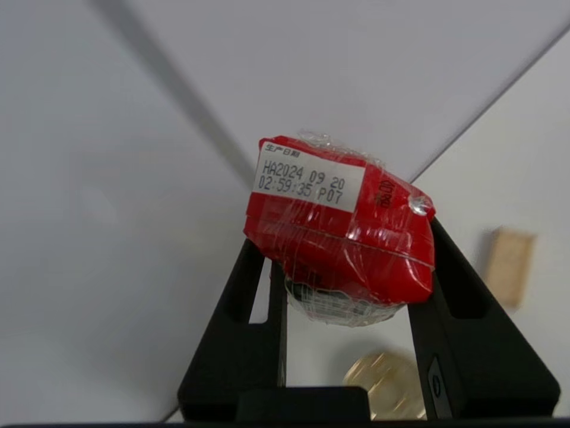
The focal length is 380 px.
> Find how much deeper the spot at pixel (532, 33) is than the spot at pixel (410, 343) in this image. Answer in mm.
~95 millimeters
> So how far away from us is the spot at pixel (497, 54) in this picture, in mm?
~406 millimeters
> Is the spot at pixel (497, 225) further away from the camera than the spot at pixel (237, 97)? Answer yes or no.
no
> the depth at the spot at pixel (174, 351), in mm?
~366 millimeters
